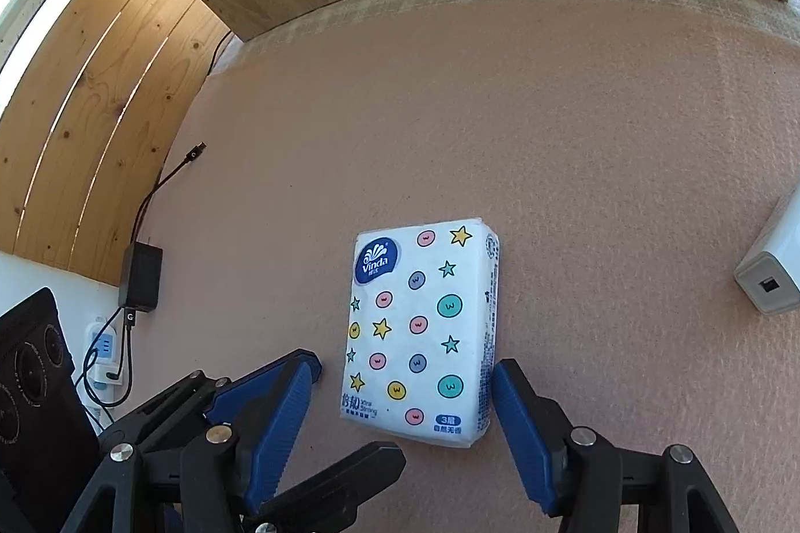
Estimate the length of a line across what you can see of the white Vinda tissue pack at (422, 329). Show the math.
Real span ≈ 7.4 cm
Edge pixels: (411, 439), (434, 222)
Apparent span = √((434 - 411)² + (439 - 222)²) = 218 px
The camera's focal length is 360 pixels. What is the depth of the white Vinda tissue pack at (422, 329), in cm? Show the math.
Distance = focal length · real span / apparent span = 360 · 7.4 / 218 = 12.2 cm
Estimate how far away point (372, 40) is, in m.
0.216
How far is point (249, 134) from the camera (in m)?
0.271
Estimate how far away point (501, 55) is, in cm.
15.6
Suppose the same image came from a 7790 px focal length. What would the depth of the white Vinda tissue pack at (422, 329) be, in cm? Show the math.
Distance = focal length · real span / apparent span = 7790 · 7.4 / 218 = 264.4 cm
